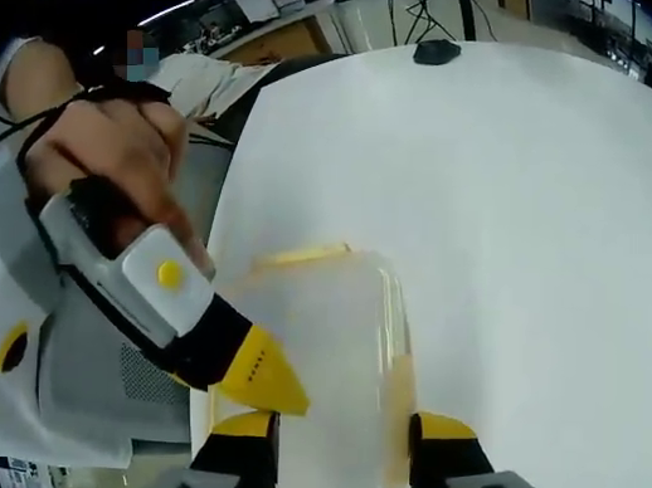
camera distance difference the spot at pixel column 257, row 249 vs the spot at pixel column 446, row 213:
5.9 centimetres
the spot at pixel column 472, row 249 z-depth:
18.6 centimetres
the white table at column 540, row 215 z distance from camera:
17.5 centimetres
range delta the spot at pixel column 509, row 154 minus the spot at pixel column 529, row 367:
8.5 centimetres
camera depth of the spot at pixel column 150, row 327:
6.5 centimetres
